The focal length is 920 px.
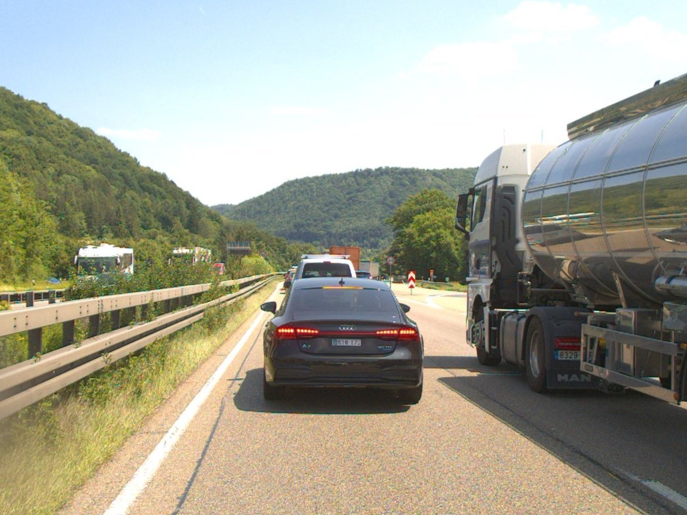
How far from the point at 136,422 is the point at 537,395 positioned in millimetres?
5443

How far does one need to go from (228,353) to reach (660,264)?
966 centimetres

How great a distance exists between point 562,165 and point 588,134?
54 centimetres

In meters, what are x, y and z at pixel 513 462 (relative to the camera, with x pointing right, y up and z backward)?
(1.39, -1.59, -7.50)

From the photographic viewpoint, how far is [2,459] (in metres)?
6.30

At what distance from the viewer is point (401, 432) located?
8.80 metres

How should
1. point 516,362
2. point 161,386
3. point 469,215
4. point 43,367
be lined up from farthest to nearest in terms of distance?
point 469,215
point 516,362
point 161,386
point 43,367

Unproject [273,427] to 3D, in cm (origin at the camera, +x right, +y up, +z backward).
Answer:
(-70, -161, -907)

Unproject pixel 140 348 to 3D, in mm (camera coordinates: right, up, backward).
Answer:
(-2728, -1165, -12191)

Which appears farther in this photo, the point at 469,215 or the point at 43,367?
the point at 469,215

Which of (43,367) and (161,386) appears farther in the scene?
(161,386)

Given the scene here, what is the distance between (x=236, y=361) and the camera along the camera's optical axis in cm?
1538

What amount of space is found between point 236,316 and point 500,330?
520 inches

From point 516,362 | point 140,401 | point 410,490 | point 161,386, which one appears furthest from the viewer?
point 516,362

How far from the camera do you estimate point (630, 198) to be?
9.33 metres

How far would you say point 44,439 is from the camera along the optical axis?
6.89 m

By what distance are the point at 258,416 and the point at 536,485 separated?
3.92 meters

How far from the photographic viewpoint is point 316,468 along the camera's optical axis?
7.14m

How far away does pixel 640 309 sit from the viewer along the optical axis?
33.2ft

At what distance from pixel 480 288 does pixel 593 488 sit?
9104 mm

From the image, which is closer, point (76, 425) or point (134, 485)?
point (134, 485)

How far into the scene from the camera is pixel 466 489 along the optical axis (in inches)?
260

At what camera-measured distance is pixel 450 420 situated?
31.3ft
